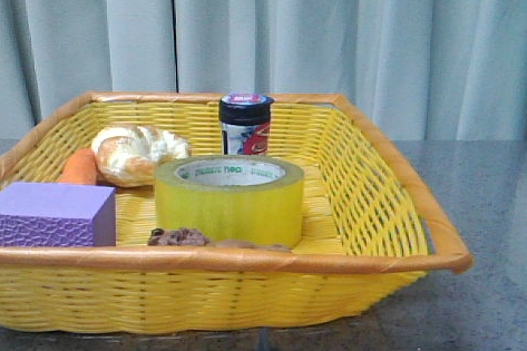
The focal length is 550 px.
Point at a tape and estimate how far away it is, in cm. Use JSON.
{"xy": [230, 197], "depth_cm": 35.7}
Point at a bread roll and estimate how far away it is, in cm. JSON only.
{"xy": [137, 150], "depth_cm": 49.5}
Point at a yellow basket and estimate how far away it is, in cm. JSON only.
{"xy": [224, 285], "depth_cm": 26.1}
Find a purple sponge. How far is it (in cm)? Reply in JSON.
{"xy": [47, 214], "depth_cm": 28.1}
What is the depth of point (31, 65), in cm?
73.6
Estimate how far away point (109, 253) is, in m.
0.246
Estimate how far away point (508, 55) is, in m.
0.707
